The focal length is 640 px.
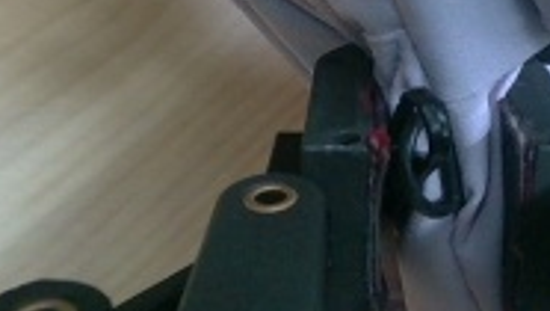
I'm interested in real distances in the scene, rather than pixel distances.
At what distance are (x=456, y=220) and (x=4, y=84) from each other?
139mm

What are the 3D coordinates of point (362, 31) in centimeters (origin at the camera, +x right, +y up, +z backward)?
(1.2, 1.7, -8.5)

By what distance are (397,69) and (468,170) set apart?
1.7 cm

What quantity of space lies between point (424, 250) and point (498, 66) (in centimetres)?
2.8

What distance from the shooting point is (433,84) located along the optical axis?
3.28 inches

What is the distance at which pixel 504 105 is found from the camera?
0.277 ft

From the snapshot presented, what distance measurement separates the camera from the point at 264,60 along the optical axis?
0.645 ft

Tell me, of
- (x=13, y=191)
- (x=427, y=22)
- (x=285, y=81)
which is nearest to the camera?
(x=427, y=22)

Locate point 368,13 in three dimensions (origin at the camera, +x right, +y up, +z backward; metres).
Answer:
(0.012, 0.019, -0.082)

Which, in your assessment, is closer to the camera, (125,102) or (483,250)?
(483,250)

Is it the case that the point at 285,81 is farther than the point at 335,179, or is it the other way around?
the point at 285,81

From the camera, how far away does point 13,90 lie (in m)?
0.182

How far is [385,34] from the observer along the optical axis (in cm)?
8.3

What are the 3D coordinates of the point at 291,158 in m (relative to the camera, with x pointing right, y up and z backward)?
(0.003, 0.000, -0.090)

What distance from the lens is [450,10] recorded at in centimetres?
7.7

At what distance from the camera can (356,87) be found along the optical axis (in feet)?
0.293

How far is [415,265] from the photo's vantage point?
0.092 meters

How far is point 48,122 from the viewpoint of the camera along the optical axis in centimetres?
18.1

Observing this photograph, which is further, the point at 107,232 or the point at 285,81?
the point at 285,81

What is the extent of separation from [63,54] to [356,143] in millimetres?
131

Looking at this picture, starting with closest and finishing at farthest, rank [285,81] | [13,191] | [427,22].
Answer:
[427,22], [13,191], [285,81]

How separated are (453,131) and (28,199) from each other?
4.92 inches
